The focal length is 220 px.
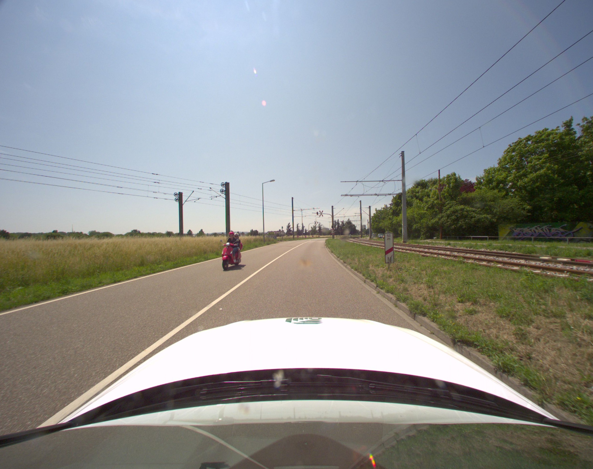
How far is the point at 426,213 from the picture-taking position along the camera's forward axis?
115 ft

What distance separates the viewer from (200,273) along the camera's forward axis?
855cm

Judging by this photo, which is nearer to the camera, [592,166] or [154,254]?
[154,254]

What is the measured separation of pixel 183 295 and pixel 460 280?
6405 millimetres

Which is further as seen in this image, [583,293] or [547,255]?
[547,255]

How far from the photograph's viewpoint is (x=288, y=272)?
28.6 ft

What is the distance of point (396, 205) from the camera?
5035cm

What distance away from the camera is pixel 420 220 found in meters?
39.6

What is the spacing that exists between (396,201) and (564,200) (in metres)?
24.8

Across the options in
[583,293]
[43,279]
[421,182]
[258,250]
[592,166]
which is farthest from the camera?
[421,182]

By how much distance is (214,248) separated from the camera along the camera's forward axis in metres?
17.8

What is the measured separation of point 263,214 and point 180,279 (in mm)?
22886

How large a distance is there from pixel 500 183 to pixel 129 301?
133 ft

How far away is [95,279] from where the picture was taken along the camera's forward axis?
7.38 m

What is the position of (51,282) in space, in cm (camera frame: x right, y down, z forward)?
(-750, 146, 668)

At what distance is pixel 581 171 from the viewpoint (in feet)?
82.6

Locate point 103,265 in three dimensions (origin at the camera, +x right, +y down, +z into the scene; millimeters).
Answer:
(-7672, 1246, 8654)

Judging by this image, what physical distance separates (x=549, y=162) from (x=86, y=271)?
4779 centimetres

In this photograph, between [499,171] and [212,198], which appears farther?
[499,171]

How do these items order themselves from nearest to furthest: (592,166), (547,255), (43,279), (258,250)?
(43,279)
(547,255)
(258,250)
(592,166)

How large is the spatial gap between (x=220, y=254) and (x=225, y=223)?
406 inches

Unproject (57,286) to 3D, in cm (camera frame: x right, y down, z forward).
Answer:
(-672, 145, 614)

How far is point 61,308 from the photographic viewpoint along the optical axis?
15.5ft
